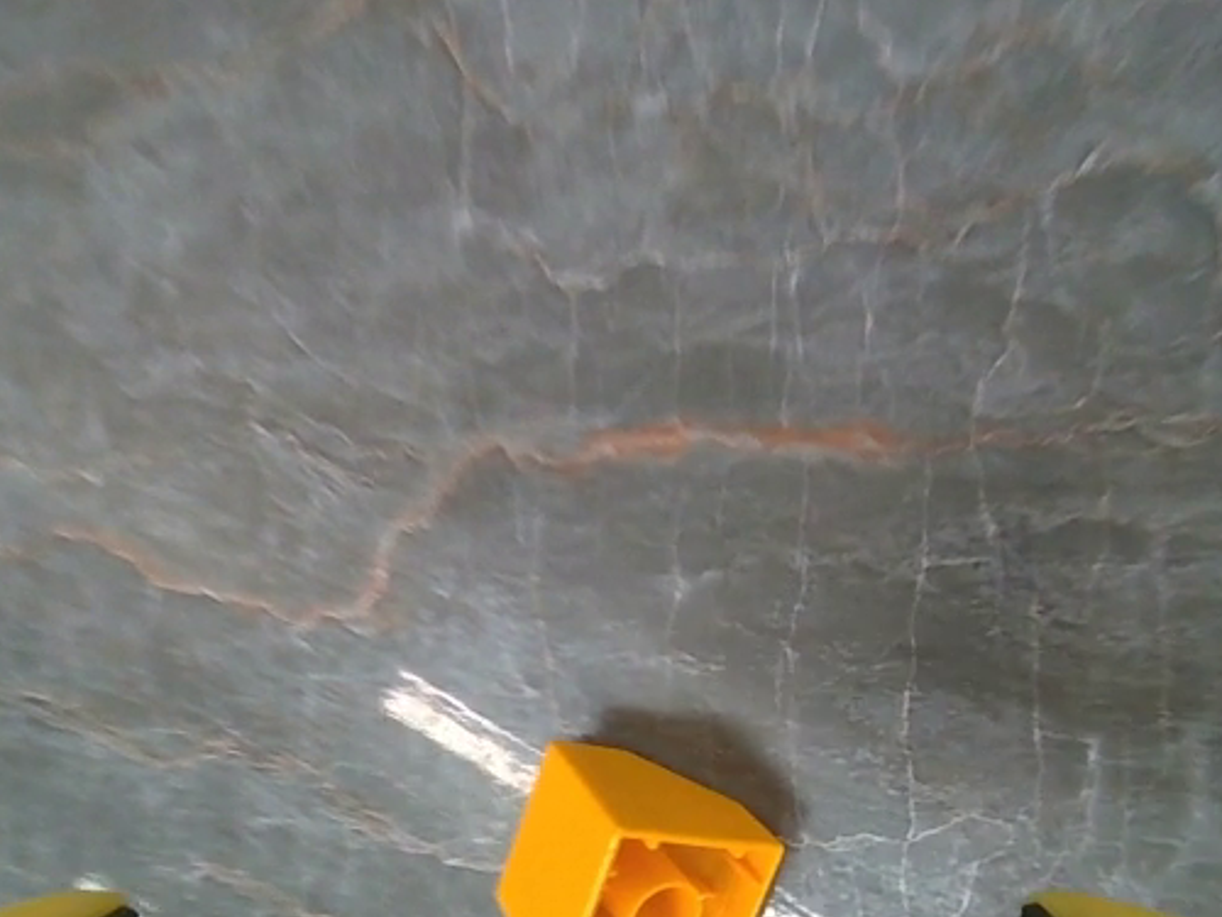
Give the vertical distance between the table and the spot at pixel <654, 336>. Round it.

0.00 metres.

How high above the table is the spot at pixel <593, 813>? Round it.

0.03 metres.

